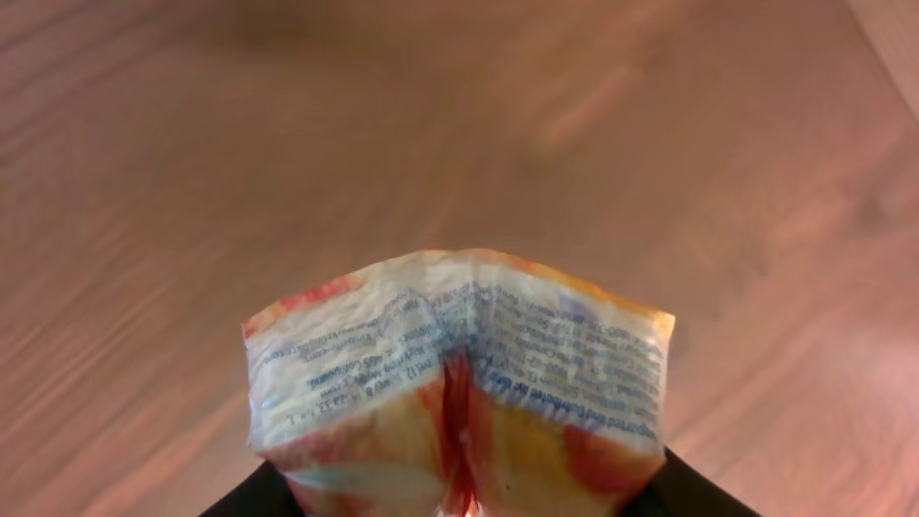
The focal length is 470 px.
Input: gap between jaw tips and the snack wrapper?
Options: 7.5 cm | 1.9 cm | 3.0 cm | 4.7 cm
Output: 3.0 cm
